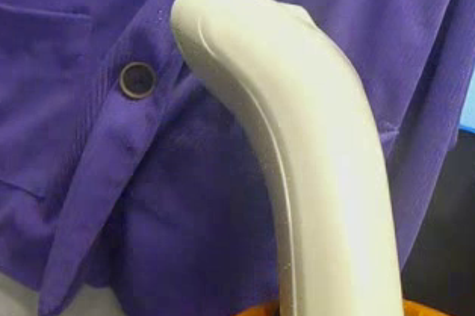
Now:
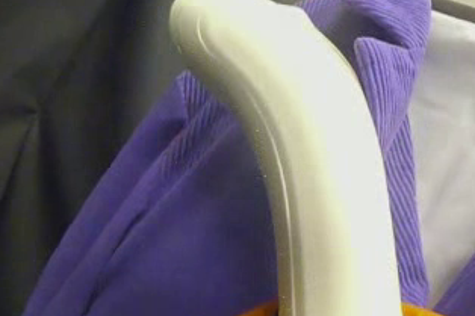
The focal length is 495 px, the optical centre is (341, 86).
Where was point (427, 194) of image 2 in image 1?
out of view
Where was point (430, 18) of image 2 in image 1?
out of view
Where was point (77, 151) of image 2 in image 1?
out of view
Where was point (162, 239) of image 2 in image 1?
out of view
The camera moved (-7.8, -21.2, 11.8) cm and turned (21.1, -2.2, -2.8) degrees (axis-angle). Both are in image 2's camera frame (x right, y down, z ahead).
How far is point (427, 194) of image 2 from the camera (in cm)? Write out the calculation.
Same point in image 1: out of view, so can't triangulate
Depth ≈ 25.0 cm
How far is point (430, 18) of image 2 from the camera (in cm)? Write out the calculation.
Same point in image 1: out of view, so can't triangulate
Depth ≈ 28.4 cm
